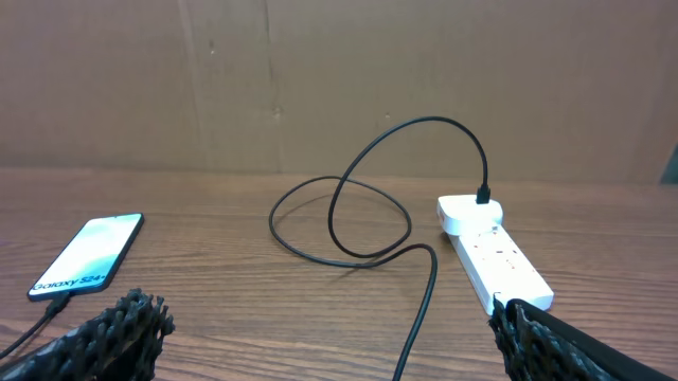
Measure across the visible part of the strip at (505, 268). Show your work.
True size ≈ 6.6 cm
Opposite edges: (472, 285), (526, 258)
Size in pixels = √((526 − 472)² + (285 − 258)²) = 60 px
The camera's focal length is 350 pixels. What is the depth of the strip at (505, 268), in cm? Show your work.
Depth = focal length × true size ÷ size in pixels = 350 × 6.6 ÷ 60 = 38.5 cm
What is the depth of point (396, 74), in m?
0.550
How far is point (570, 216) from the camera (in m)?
0.486
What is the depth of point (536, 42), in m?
0.506
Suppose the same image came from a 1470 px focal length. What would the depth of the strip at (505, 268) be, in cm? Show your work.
Depth = focal length × true size ÷ size in pixels = 1470 × 6.6 ÷ 60 = 161.7 cm
